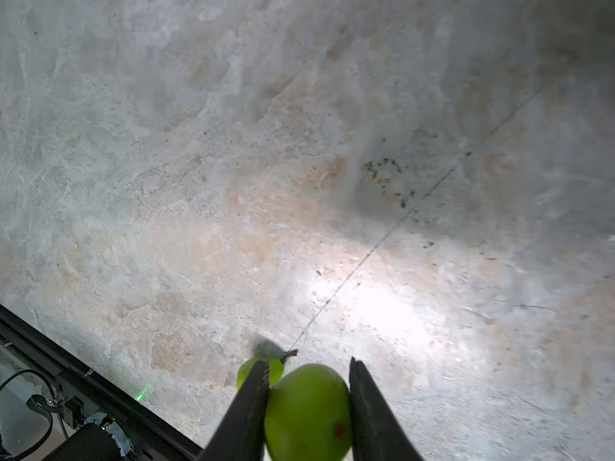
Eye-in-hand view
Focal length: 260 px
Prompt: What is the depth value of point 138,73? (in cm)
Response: 19.2 cm

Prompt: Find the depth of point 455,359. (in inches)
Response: 6.0 in

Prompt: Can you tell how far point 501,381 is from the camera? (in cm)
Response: 14.7 cm

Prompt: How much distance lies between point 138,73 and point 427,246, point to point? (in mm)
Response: 232 mm

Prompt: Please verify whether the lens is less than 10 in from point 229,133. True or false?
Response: true

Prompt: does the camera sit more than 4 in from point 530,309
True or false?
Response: true

